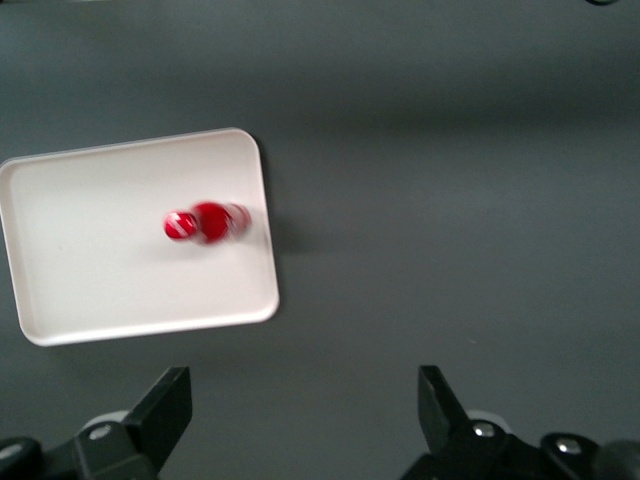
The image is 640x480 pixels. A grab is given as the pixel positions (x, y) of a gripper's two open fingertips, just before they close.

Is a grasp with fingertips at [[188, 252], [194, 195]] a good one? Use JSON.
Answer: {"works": true}

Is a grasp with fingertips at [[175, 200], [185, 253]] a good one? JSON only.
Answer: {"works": true}

